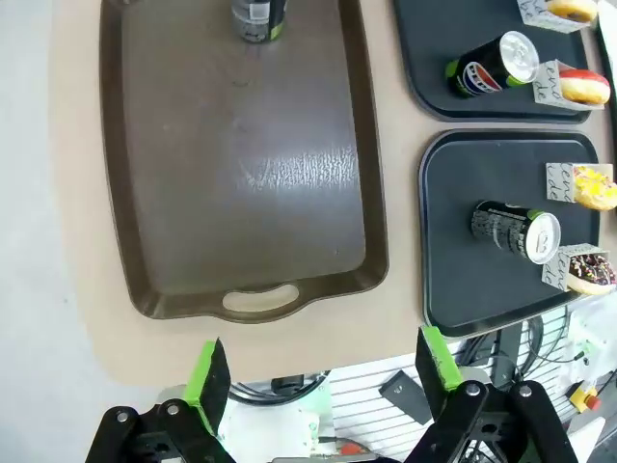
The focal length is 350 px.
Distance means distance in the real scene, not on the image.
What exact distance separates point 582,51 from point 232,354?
69.0 cm

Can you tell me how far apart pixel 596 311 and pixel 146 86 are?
1.017 meters

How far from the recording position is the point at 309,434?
54.0 centimetres

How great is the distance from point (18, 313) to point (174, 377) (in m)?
0.876

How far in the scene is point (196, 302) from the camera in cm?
37.6

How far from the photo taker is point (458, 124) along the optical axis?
38.0 cm

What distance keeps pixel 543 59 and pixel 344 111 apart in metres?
0.320

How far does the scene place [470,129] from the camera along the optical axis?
382mm

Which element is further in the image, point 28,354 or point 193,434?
point 28,354

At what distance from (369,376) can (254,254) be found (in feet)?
1.171

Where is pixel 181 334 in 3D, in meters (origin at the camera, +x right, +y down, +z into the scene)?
(-0.150, 0.116, 0.387)

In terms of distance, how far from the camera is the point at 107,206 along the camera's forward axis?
0.349 meters

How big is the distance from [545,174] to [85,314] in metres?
0.641

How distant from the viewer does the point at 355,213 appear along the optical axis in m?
0.384

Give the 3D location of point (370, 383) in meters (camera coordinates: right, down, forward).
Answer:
(0.114, 0.268, 0.593)

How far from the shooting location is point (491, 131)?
0.385 meters

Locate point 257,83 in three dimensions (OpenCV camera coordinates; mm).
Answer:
(-53, -162, 344)

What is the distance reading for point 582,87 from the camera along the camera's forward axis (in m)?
0.305

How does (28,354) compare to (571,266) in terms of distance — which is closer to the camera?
(571,266)

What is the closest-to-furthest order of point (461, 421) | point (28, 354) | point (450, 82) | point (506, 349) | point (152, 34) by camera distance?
point (461, 421) < point (152, 34) < point (450, 82) < point (506, 349) < point (28, 354)

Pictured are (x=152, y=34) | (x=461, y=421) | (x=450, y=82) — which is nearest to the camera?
(x=461, y=421)

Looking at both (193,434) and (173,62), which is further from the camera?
(173,62)

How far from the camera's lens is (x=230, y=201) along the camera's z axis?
1.199ft
